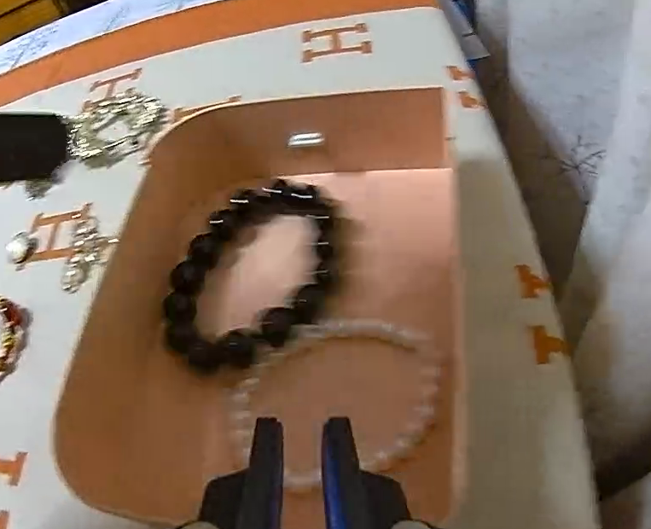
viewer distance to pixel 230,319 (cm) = 21
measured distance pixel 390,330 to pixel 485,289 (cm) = 4
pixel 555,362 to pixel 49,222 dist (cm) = 28
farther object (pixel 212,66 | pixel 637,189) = pixel 212,66
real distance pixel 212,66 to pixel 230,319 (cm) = 22
